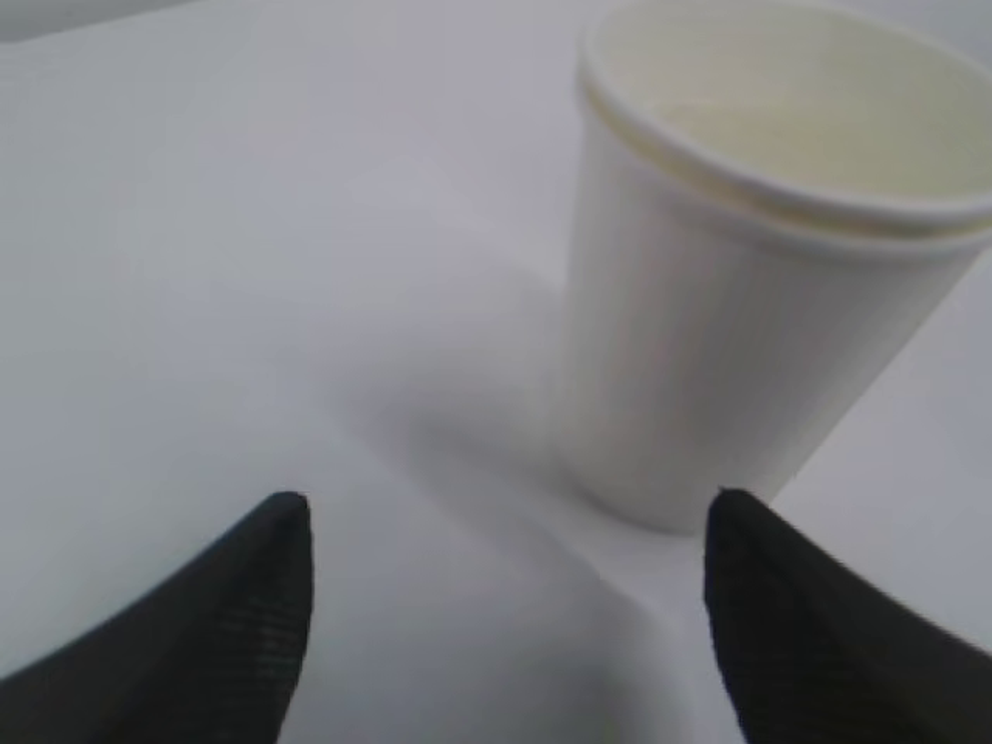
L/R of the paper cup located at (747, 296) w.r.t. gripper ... right
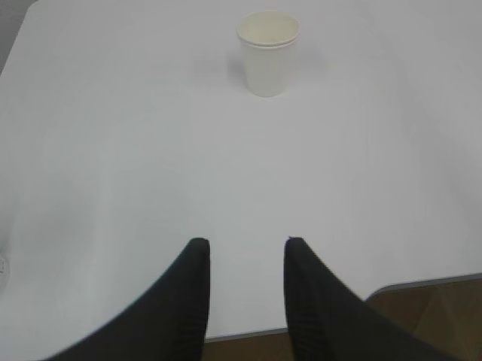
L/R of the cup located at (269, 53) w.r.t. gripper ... right
